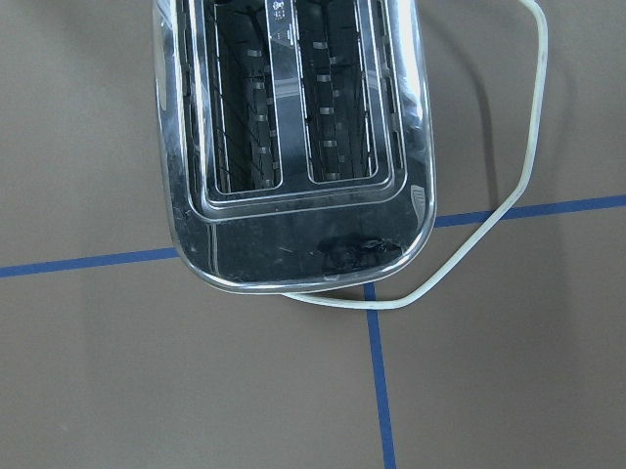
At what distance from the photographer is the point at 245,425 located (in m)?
0.425

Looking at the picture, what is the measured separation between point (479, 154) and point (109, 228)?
370 millimetres

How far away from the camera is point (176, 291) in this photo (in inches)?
17.48

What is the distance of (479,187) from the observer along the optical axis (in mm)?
425

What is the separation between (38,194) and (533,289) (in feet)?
1.626

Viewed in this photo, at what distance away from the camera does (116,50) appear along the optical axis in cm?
47.6

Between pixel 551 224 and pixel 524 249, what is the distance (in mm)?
34

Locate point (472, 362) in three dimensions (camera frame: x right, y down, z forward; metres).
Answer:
(0.144, 0.115, 0.410)

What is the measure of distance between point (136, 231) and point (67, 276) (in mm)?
84

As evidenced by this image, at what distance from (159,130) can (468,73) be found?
0.309 metres

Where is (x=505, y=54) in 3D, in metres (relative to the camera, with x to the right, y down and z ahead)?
(0.184, -0.175, 0.435)

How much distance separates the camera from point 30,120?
478 millimetres

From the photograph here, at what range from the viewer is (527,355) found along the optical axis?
40.6 cm

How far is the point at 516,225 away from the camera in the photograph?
0.419 m

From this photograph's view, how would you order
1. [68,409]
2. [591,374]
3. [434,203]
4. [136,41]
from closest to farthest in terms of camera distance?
[434,203] < [591,374] < [68,409] < [136,41]

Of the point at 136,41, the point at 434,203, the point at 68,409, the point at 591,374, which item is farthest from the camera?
the point at 136,41

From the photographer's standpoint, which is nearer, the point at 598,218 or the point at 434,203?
the point at 434,203

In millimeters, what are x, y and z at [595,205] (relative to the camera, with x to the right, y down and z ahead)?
(257, -28, 413)

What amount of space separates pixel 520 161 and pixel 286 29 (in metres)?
0.269

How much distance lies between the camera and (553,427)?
398 mm

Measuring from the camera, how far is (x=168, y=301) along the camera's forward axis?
1.456 ft

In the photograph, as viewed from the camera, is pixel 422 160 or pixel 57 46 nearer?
pixel 422 160

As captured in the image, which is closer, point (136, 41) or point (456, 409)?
point (456, 409)
